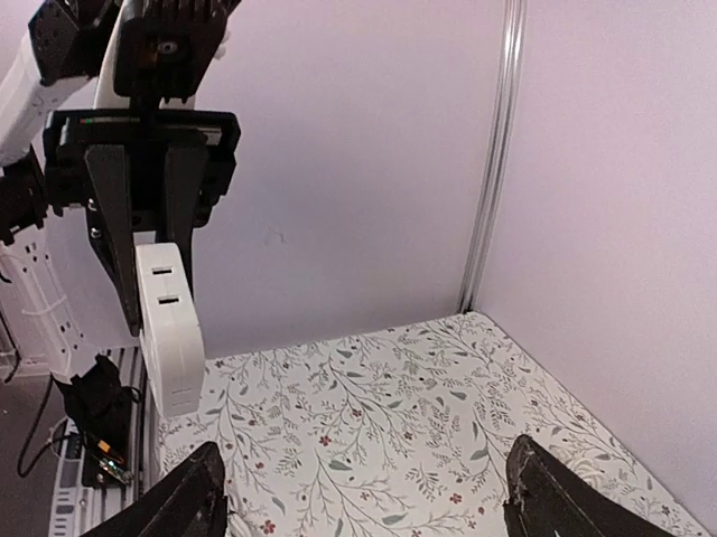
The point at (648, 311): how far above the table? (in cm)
22.5
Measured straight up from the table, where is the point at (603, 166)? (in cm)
40.7
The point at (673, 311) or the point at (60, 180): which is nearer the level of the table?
point at (673, 311)
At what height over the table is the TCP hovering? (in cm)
38.1
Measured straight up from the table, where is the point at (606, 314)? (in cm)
17.8
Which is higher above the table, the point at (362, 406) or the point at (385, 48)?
point at (385, 48)
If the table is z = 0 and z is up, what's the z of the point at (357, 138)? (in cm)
37.7
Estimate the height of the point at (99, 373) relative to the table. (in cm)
13.5
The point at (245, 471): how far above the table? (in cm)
0.0
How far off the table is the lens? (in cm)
47.0
